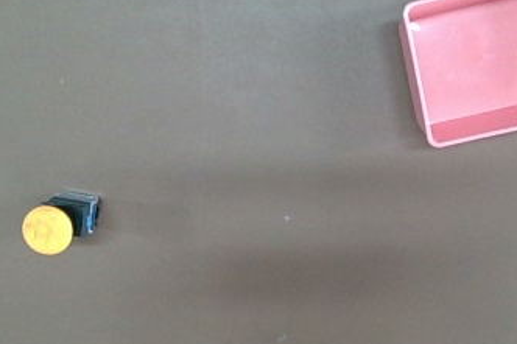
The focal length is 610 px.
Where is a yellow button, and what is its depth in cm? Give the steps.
Position in the image: (47, 228)
Edge pixels: (22, 230), (72, 230)
Size in the image = 72 - 22 = 50 px
Physical size ≈ 3.9 cm
Distance = focal length · physical size / size in the image = 610 · 3.9 / 50 = 47.6 cm
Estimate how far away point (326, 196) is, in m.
0.534
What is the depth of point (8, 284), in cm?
55.7
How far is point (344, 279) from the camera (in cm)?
54.7
